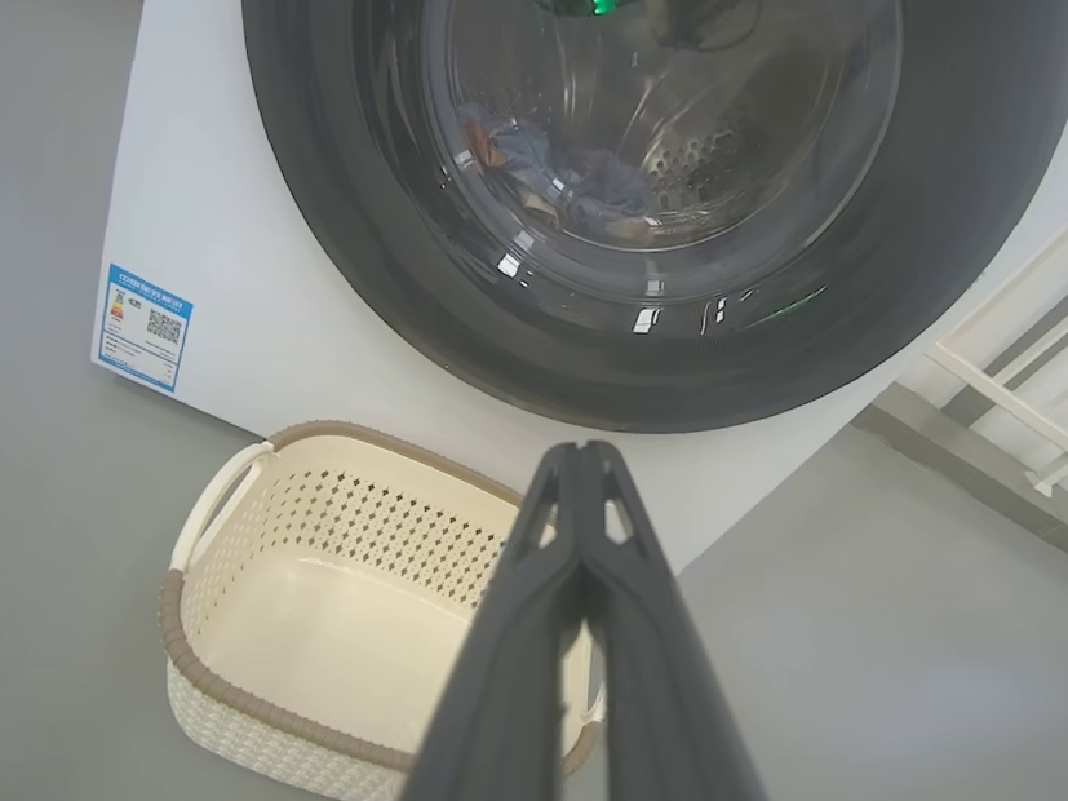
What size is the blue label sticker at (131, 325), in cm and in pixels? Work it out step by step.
Real span: about 7.2 cm
Edge pixels: (102, 319), (185, 337)
Span in the image = sqrt((185 - 102)^2 + (337 - 319)^2) = 85 px
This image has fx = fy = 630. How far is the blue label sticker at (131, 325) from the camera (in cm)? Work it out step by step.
Depth = focal length * real span / span in the image = 630 * 7.2 / 85 = 53.4 cm
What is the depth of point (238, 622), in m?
0.48
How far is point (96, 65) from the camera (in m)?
0.85
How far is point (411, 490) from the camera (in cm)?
53.2
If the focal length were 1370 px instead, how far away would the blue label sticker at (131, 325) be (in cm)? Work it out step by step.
Depth = focal length * real span / span in the image = 1370 * 7.2 / 85 = 116.0 cm
